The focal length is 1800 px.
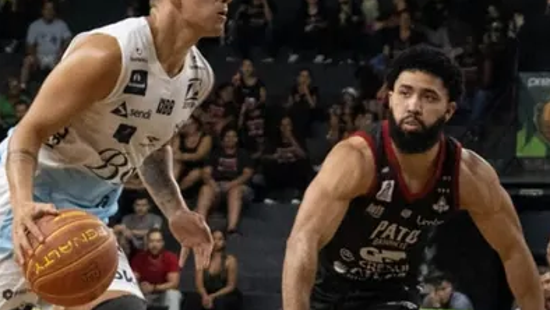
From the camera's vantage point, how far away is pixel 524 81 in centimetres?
2166

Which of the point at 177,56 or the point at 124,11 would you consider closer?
the point at 177,56

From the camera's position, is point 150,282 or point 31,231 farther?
point 150,282

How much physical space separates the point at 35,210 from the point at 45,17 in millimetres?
19744

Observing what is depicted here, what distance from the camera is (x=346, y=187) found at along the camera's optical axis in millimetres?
7586

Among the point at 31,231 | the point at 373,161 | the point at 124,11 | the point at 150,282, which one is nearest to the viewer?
the point at 31,231

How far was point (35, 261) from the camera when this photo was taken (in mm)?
6268

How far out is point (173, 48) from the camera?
7.02 metres

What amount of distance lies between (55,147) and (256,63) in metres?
18.6

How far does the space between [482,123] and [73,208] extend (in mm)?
16047

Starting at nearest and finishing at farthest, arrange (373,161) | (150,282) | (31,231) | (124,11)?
(31,231) → (373,161) → (150,282) → (124,11)

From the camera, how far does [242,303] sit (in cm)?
2199

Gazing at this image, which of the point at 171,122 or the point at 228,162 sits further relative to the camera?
the point at 228,162

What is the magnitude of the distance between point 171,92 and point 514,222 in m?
1.75

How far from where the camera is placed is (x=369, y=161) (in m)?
7.69

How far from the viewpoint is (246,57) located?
25.7 metres

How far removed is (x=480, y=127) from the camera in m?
22.7

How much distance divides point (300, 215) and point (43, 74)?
1840 centimetres

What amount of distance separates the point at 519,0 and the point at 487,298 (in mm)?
5578

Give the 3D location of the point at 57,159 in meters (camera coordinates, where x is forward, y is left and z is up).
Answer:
(7.15, 0.86, -0.02)

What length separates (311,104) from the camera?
79.1ft

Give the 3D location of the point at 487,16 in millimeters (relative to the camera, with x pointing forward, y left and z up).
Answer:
(24402, -2883, 1880)

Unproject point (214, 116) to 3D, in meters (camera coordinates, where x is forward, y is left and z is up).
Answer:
(23.81, 0.80, 0.51)
